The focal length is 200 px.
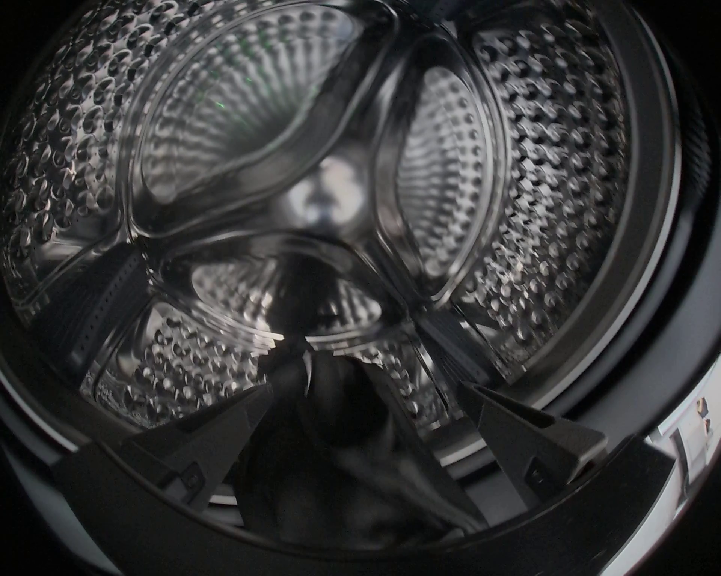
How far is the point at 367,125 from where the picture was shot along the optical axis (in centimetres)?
14.9

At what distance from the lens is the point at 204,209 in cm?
16.3

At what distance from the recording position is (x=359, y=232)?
0.216m

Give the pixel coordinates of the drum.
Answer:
(555, 188)

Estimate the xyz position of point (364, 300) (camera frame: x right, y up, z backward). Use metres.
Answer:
(0.007, -0.020, -0.281)

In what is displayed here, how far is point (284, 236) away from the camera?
204 millimetres

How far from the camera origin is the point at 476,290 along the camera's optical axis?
268mm

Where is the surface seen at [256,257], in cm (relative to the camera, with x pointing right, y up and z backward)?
(-12.3, 3.5, -21.5)

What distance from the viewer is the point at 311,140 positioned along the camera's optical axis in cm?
14.5

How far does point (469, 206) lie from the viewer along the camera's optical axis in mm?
246

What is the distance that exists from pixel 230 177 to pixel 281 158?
0.055 meters

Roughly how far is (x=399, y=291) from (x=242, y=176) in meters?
0.244

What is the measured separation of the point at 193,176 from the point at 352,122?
0.551 feet

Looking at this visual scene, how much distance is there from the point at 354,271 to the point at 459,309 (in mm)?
175

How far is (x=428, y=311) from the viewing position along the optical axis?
292mm

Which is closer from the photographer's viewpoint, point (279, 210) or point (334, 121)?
point (334, 121)

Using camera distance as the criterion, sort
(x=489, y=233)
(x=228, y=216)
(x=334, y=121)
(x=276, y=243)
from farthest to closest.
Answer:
(x=489, y=233) → (x=276, y=243) → (x=228, y=216) → (x=334, y=121)
